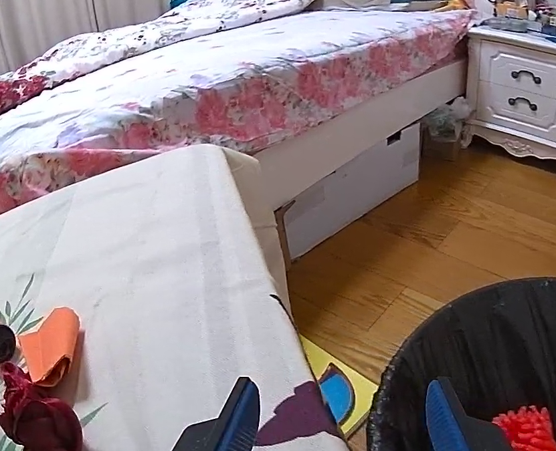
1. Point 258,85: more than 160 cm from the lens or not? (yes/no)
no
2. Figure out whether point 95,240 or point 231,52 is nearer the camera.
point 95,240
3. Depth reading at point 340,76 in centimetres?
approximately 100.8 cm
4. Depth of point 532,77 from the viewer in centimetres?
approximately 132.0 cm
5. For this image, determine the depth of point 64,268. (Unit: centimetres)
approximately 26.6 cm
